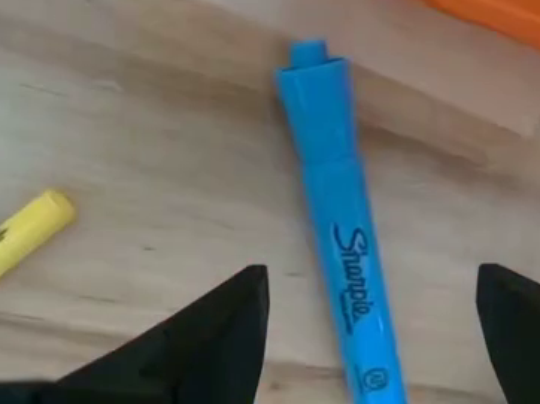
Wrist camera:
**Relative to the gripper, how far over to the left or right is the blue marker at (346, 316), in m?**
Looks like 0.006 m to the left.

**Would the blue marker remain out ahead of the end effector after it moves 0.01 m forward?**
yes

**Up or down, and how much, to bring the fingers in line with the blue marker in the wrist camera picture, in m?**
0.021 m down relative to the gripper axis.

